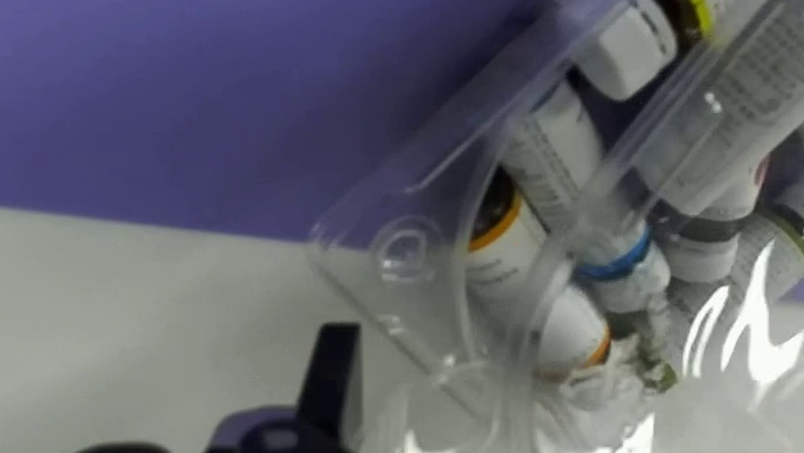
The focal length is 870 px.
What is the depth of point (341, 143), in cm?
21.3
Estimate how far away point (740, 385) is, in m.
0.308
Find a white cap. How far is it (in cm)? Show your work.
Pixel: (630, 51)
Endpoints: (592, 85), (667, 18)
Span in pixels = sqrt((667 - 592)^2 + (85 - 18)^2) = 101 px
True span: about 2.1 cm
Distance = focal length * true span / span in pixels = 870 * 2.1 / 101 = 18.1 cm
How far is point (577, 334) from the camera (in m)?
0.230
